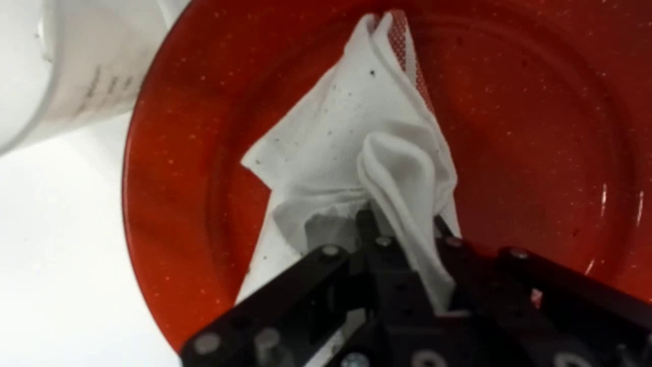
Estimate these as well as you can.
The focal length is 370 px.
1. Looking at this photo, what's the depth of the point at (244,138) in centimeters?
17
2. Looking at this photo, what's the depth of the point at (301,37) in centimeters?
16
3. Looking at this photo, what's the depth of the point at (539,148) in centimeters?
17
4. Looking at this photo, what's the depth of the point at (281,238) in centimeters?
15
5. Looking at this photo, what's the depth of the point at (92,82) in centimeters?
11
